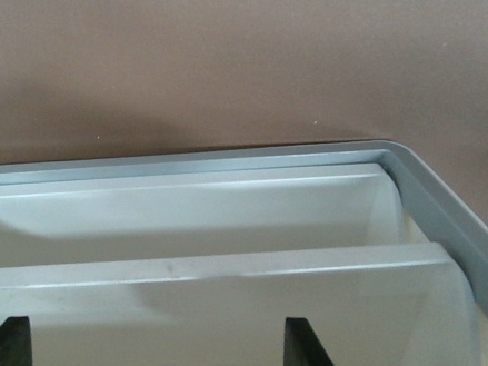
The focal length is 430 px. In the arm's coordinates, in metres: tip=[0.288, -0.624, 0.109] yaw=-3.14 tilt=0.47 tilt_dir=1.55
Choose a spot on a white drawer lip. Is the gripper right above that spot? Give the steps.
White drawer lip: at (158, 274)
Going straight down, the gripper lands at: (160, 296)
Gap right in the picture ≈ -0.001 m
Gap up in the picture ≈ 0.009 m
Picture right, in the arm's axes = (cos(yaw), sin(yaw)) = (cos(-3.14), sin(-3.14)) = (-1.000, -0.002)
Picture up, in the arm's axes = (-sin(yaw), cos(yaw)) = (0.002, -1.000)
Move = gap right · picture right + gap up · picture up = -0.001 · (-1.000, -0.002) + 0.009 · (0.002, -1.000) = (0.001, -0.009) m
Target = tip + move = (0.288, -0.624) + (0.001, -0.009) = (0.289, -0.633) m
Distance to move = √(0.001² + (-0.009)²) = 0.009 m
Lined up (within 0.02 m)? 0.009 < 0.02, so yes
